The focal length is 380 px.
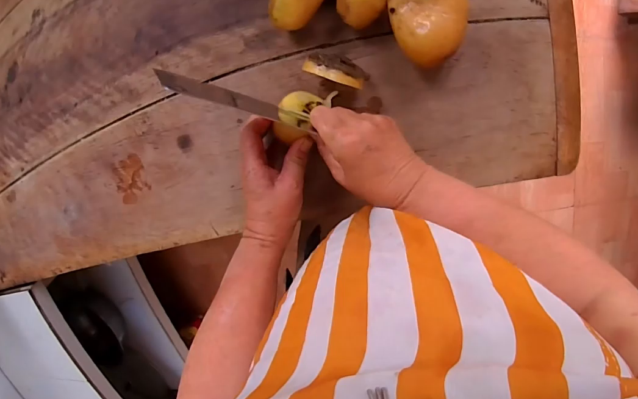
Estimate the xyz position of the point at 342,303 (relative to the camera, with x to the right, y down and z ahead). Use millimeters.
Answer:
(13, 64, 224)

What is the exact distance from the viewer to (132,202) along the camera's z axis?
0.486 metres

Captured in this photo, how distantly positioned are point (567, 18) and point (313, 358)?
41.8 cm

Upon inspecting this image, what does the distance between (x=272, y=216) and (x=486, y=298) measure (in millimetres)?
220

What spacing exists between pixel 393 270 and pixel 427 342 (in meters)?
0.073

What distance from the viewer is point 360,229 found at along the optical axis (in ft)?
1.066

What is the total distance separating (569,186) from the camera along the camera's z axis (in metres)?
1.046

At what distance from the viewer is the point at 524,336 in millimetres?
144

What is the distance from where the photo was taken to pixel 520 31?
1.097 ft

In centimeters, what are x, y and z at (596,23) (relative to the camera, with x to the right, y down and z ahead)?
(80.8, -59.3, 83.5)

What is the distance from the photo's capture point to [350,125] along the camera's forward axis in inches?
12.09

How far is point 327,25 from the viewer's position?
36.1 centimetres

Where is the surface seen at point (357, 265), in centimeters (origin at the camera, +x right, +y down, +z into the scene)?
(2.7, 4.6, 25.9)

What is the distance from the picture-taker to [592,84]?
2.961 ft

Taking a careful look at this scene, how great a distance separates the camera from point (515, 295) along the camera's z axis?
0.581ft
